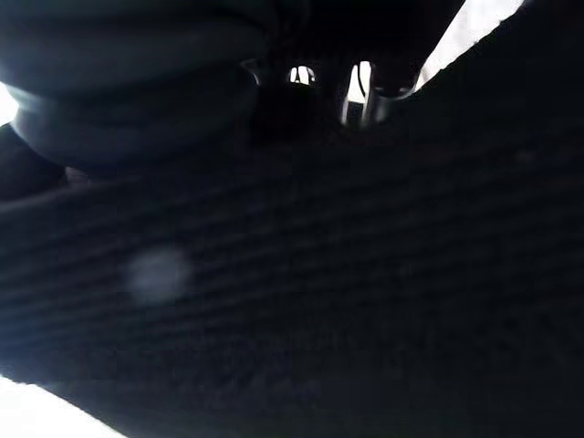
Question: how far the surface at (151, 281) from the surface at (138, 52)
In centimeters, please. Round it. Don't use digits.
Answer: Four centimetres

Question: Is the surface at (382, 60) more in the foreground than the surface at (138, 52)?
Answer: No

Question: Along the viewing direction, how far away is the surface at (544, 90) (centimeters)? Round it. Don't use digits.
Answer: Three centimetres

